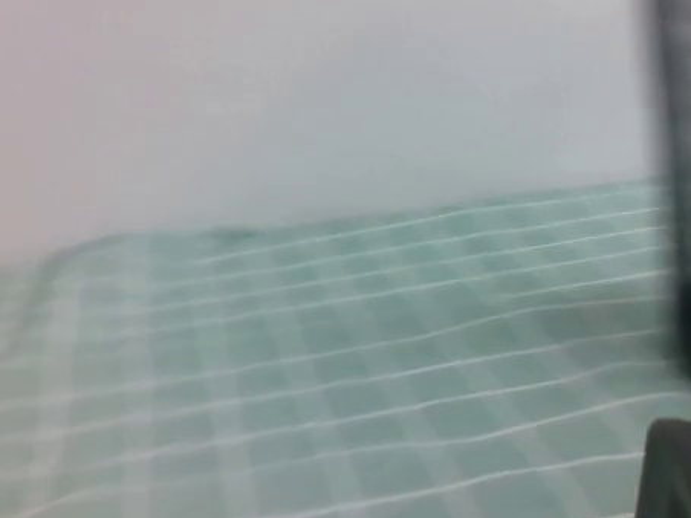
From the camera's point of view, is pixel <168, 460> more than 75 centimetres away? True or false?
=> False
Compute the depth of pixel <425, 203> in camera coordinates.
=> About 76.1 centimetres
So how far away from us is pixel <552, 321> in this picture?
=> About 55.3 centimetres
